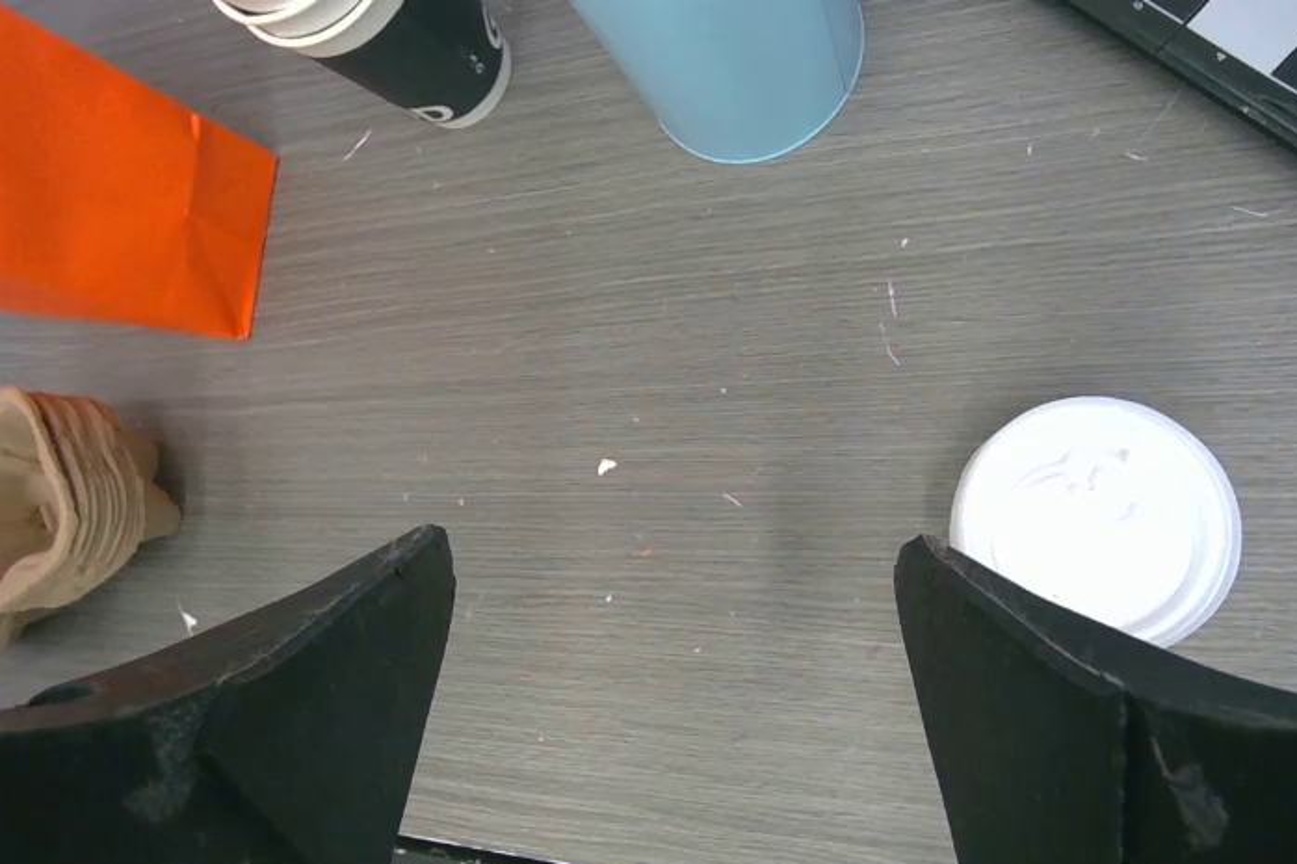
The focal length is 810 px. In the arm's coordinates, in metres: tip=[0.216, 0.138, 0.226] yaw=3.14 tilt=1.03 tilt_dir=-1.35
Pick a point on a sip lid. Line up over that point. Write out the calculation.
Sip lid: at (1095, 511)
Spot straight below the gripper: (848, 551)
Error right in the image ≈ 0.093 m
Error up in the image ≈ 0.014 m
Image right, in the arm's axes = (cos(yaw), sin(yaw)) = (cos(3.14), sin(3.14)) = (-1.000, 0.002)
Image up, in the arm's axes = (-sin(yaw), cos(yaw)) = (-0.002, -1.000)
Move = error right · image right + error up · image up = 0.093 · (-1.000, 0.002) + 0.014 · (-0.002, -1.000) = (-0.093, -0.014) m
Goal = tip + move = (0.216, 0.138) + (-0.093, -0.014) = (0.123, 0.124) m
Length of the move = √((-0.093)² + (-0.014)²) = 0.094 m
Lined up before moving (within 0.02 m)? 0.094 ≥ 0.02, so no
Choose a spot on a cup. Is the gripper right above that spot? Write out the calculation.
Cup: at (422, 51)
Spot straight below the gripper: (848, 551)
Error right in the image ≈ -0.173 m
Error up in the image ≈ 0.226 m
Image right, in the arm's axes = (cos(yaw), sin(yaw)) = (cos(3.14), sin(3.14)) = (-1.000, 0.002)
Image up, in the arm's axes = (-sin(yaw), cos(yaw)) = (-0.002, -1.000)
Move = error right · image right + error up · image up = -0.173 · (-1.000, 0.002) + 0.226 · (-0.002, -1.000) = (0.173, -0.226) m
Goal = tip + move = (0.216, 0.138) + (0.173, -0.226) = (0.389, -0.088) m
Length of the move = √(0.173² + (-0.226)²) = 0.285 m
Lined up (within 0.02 m)? 0.285 ≥ 0.02, so no
